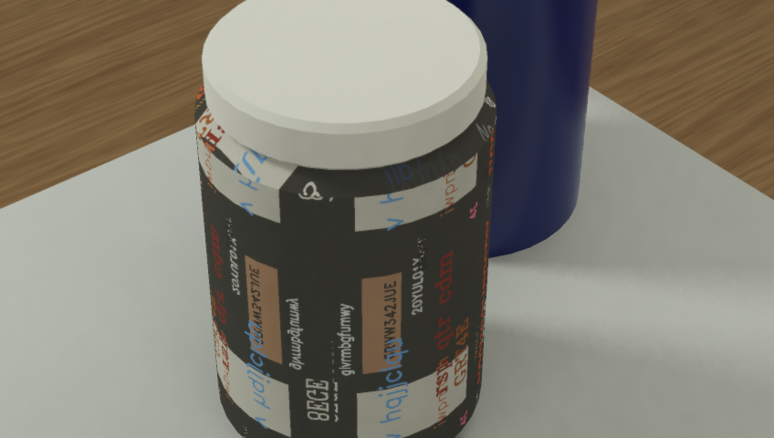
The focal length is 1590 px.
The direct distance between pixel (713, 198) and the jar located at (347, 215) works out to 22.4 centimeters.
From pixel (305, 150) to pixel (603, 52) it is 151.8 centimeters.
The camera depth at the jar located at (347, 215) is 41.9 centimeters.
In this image, the depth of pixel (411, 62) is roughly 43.0 centimeters.
The Euclidean distance from pixel (91, 224) to pixel (94, 129) measures 120.6 centimeters.
